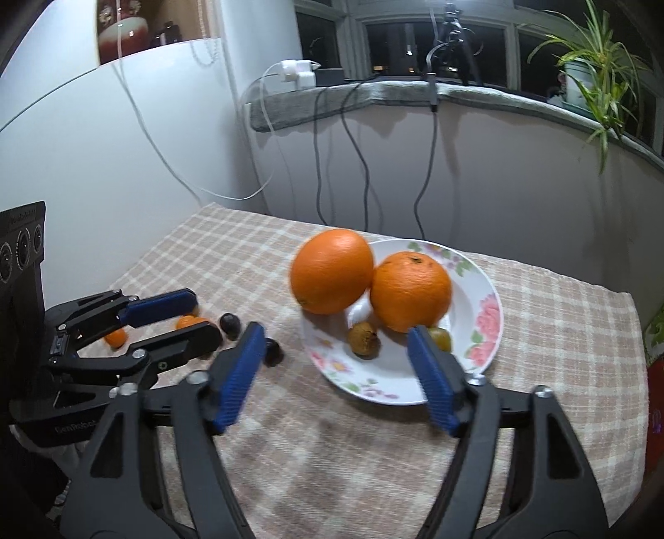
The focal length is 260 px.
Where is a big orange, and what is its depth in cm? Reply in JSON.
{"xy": [332, 276], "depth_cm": 18.6}
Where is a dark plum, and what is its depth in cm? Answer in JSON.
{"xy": [273, 351], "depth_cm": 21.4}
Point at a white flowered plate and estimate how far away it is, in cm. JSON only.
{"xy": [486, 315], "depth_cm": 19.0}
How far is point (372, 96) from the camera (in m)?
0.364
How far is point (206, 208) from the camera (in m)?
0.497
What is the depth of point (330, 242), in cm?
19.7
